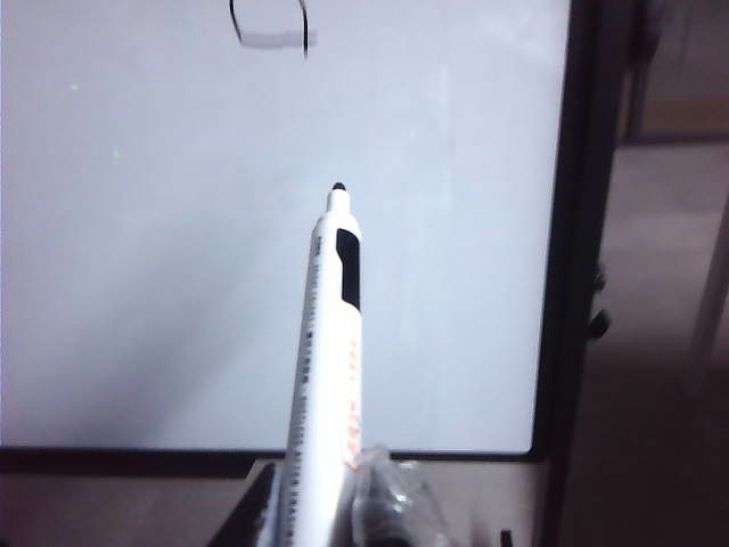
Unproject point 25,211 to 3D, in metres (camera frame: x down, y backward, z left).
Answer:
(-0.053, -0.455, 0.302)

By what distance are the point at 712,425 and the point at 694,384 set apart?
0.128m

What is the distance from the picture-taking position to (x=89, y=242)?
0.465m

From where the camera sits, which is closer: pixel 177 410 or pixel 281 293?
pixel 281 293

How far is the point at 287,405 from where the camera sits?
553 millimetres

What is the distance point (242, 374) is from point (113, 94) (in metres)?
0.285

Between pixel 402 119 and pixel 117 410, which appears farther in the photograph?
pixel 117 410

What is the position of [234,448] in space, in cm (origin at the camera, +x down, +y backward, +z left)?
(20.3, -59.9, 15.8)

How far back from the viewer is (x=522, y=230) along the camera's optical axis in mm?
421

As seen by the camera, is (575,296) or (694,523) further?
(694,523)

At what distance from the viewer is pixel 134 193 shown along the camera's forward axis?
0.434 m

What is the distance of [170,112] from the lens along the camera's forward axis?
15.56 inches

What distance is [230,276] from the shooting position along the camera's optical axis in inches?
18.52

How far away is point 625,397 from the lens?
58.54 inches

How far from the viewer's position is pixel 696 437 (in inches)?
53.15

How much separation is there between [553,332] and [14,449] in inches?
25.11

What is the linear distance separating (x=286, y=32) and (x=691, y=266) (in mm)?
2061

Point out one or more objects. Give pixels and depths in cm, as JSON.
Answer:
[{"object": "marker", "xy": [328, 377], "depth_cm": 10.6}]
